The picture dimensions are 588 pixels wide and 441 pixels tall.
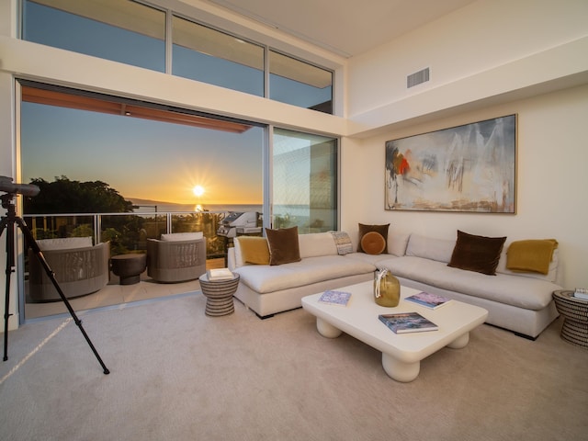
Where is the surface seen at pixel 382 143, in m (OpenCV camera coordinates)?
(1.53, -1.32, 4.68)

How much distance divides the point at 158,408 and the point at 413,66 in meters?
4.69

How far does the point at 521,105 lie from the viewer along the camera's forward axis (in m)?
3.10

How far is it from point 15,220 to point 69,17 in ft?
8.22

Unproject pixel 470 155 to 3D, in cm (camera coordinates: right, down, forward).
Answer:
(228, -84, 350)

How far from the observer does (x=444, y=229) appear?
152 inches

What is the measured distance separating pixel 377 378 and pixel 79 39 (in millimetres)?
4247

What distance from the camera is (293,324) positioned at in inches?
104

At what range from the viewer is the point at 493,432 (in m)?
1.38

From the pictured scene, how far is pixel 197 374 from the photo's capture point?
1.87m

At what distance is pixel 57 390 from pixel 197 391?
2.88 ft

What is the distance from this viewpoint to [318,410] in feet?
5.04

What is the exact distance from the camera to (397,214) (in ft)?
14.6

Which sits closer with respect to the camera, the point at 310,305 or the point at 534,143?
the point at 310,305

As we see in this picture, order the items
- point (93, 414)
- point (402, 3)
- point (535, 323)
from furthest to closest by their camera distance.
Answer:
1. point (402, 3)
2. point (535, 323)
3. point (93, 414)

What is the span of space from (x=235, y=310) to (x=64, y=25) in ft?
11.6

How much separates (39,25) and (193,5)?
1.55 meters

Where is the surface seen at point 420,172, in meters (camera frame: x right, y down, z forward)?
(1.89, -0.72, 4.06)

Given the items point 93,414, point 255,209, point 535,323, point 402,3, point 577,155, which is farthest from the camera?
point 255,209

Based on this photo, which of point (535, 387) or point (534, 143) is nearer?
point (535, 387)

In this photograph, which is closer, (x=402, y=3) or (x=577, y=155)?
(x=577, y=155)

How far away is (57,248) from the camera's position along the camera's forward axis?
3322mm

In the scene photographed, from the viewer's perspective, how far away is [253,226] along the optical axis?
6.04m
